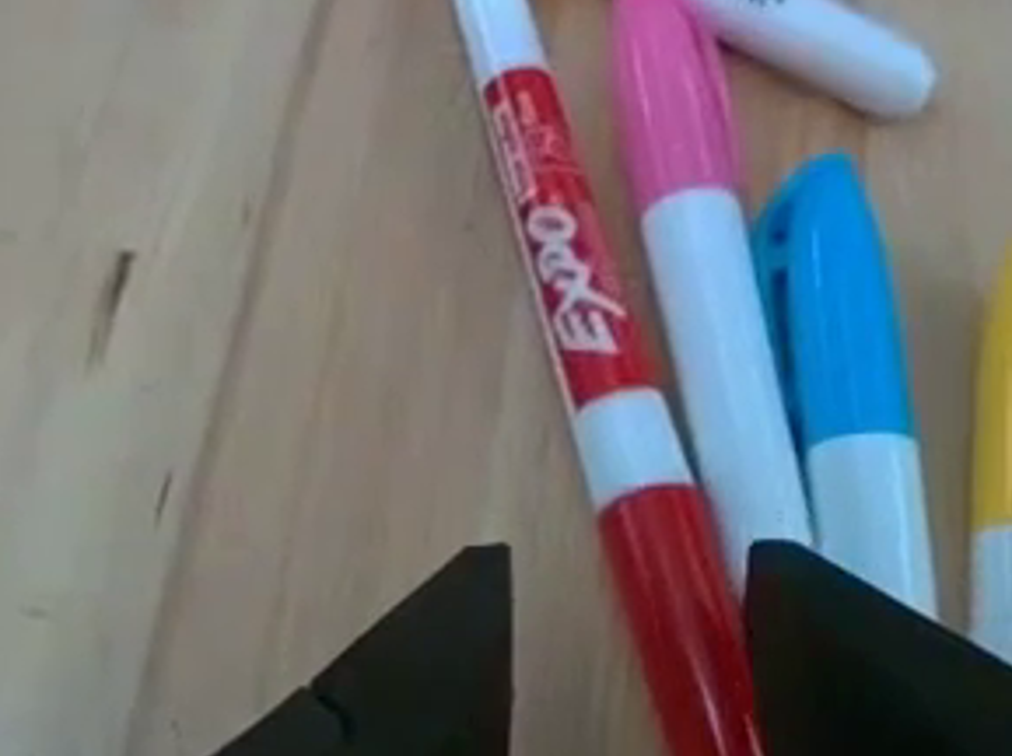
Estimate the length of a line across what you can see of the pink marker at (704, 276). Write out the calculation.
Actual span ≈ 1.1 cm
Edge pixels: (657, 285), (749, 268)
Apparent span = sqrt((749 - 657)^2 + (285 - 268)^2) = 94 px
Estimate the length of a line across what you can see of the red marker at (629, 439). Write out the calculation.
Actual span ≈ 1.1 cm
Edge pixels: (580, 454), (674, 426)
Apparent span = sqrt((674 - 580)^2 + (454 - 426)^2) = 98 px
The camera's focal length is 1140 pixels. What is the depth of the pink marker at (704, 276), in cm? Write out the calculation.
Distance from the camera = focal length * actual span / apparent span = 1140 * 1.1 / 94 = 13.3 cm
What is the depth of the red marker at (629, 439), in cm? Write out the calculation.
Distance from the camera = focal length * actual span / apparent span = 1140 * 1.1 / 98 = 12.8 cm
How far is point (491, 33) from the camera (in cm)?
14.9
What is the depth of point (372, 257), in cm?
14.3
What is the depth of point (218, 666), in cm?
12.1
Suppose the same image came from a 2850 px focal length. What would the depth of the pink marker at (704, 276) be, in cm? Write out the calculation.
Distance from the camera = focal length * actual span / apparent span = 2850 * 1.1 / 94 = 33.4 cm
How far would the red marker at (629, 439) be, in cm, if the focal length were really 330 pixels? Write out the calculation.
Distance from the camera = focal length * actual span / apparent span = 330 * 1.1 / 98 = 3.7 cm
